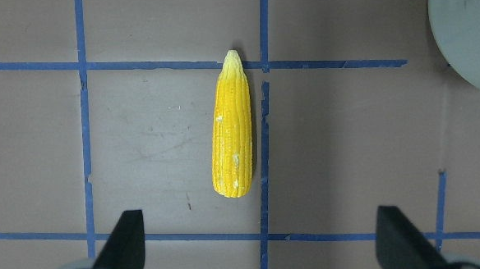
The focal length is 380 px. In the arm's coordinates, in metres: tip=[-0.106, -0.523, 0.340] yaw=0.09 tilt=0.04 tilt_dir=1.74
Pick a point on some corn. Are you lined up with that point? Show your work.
Corn: at (231, 128)
Going straight down, the gripper lands at: (240, 110)
Error right in the image ≈ -0.012 m
Error up in the image ≈ -0.021 m
Image right, in the arm's axes = (cos(yaw), sin(yaw)) = (cos(0.09), sin(0.09)) = (0.996, 0.090)
Image up, in the arm's axes = (-sin(yaw), cos(yaw)) = (-0.090, 0.996)
Move = error right * image right + error up * image up = -0.012 * (0.996, 0.090) + (-0.021) * (-0.090, 0.996) = (-0.010, -0.022) m
Target = tip + move = (-0.106, -0.523) + (-0.010, -0.022) = (-0.116, -0.545) m
Distance to move = sqrt((-0.010)^2 + (-0.022)^2) = 0.024 m
Lined up (within 0.02 m)? 0.024 >= 0.02, so no
